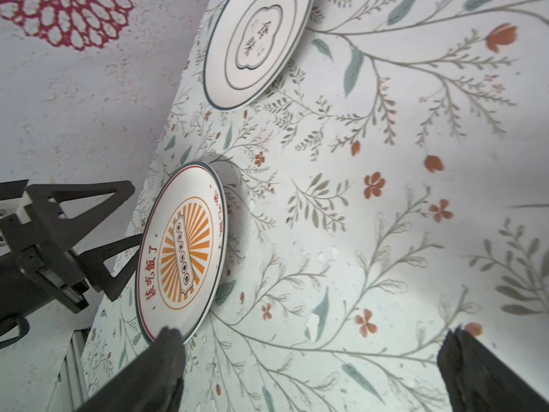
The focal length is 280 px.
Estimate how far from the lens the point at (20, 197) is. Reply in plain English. Somewhere near 31.0 centimetres.
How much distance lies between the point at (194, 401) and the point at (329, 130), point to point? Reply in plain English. It's about 25.2 centimetres.
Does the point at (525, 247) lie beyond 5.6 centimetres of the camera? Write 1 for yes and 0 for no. 1
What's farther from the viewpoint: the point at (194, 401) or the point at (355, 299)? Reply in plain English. The point at (194, 401) is further away.
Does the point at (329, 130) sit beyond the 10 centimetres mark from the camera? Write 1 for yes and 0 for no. 1
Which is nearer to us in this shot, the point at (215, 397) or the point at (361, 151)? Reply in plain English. Should be the point at (361, 151).
